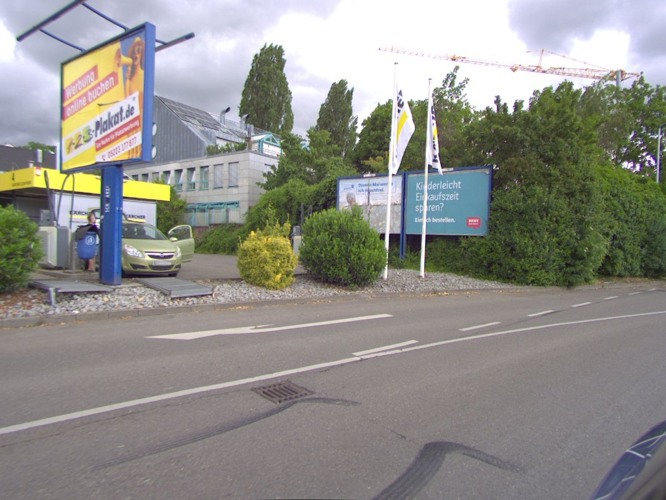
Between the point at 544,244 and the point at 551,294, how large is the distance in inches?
105

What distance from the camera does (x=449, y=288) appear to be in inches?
518

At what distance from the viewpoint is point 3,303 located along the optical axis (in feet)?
21.9

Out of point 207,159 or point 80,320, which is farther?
point 207,159

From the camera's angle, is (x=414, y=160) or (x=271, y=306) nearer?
(x=271, y=306)

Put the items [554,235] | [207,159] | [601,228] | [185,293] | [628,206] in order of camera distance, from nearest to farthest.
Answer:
[185,293] → [554,235] → [601,228] → [628,206] → [207,159]

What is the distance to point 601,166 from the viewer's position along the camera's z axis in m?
18.3

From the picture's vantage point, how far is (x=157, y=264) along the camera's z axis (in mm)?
10167

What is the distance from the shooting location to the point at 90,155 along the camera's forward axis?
9.21 meters

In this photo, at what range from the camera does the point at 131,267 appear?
9880mm

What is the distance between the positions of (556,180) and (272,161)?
72.2 ft

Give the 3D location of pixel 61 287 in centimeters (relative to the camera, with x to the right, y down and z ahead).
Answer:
(-491, 65, 720)

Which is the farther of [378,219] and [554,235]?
[378,219]

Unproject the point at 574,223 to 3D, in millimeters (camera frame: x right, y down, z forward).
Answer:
(9062, -975, 16177)

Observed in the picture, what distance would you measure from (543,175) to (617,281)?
21.7 feet

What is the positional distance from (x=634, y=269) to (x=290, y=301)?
1850 centimetres

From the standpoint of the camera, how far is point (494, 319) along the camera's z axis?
358 inches

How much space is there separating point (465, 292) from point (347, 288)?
160 inches

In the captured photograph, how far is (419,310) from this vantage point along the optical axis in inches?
378

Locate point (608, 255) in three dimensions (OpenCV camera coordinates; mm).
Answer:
(12666, 245, 19888)

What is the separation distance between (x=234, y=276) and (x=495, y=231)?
10.6 metres

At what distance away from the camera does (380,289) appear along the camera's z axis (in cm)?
1194

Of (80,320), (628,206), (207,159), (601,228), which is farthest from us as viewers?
(207,159)
